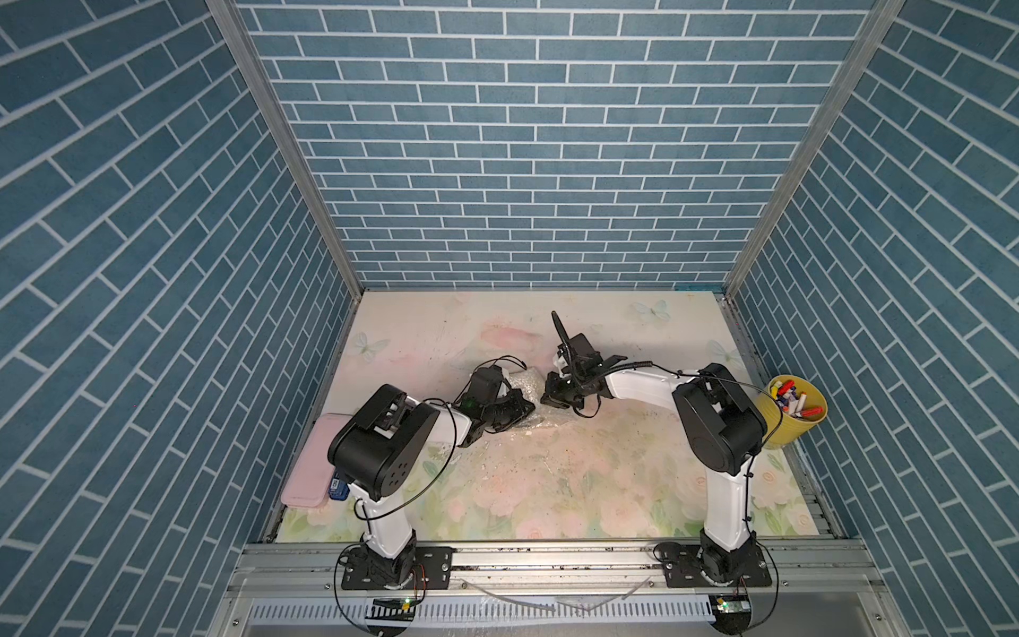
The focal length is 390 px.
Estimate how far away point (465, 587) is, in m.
0.732
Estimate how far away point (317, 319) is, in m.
1.046
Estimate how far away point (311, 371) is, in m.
1.024
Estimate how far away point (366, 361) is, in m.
1.067
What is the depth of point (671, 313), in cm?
119.4
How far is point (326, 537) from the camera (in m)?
0.791
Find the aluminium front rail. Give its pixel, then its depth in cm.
(261, 567), 76.1 cm
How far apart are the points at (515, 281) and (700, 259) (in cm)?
57.1
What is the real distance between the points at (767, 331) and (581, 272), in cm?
55.1
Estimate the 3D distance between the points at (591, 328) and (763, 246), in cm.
53.9
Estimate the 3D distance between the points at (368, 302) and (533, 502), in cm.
77.8
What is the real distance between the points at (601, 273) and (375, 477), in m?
0.919
